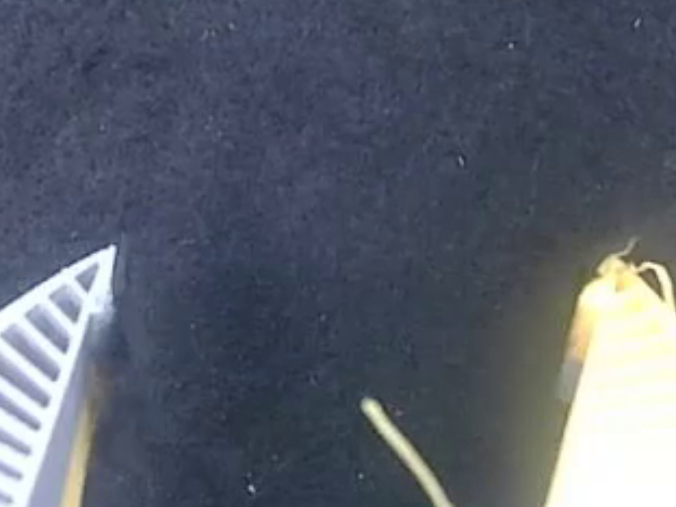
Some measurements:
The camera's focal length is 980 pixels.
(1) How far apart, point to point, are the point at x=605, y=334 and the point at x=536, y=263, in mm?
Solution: ~74 millimeters.
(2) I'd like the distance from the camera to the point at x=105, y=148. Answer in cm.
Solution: ~16.9 centimeters.
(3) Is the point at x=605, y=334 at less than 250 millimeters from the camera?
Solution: Yes.
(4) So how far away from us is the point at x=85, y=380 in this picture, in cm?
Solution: ~11.4 centimeters.
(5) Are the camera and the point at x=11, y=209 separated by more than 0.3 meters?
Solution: No.
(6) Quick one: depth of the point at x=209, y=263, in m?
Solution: ~0.174 meters.
